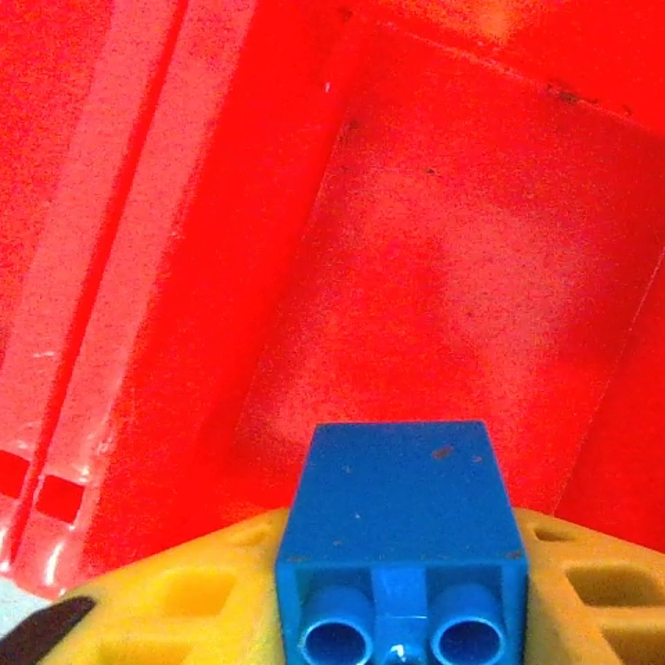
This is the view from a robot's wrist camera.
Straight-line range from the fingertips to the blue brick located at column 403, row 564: 0.027 metres.
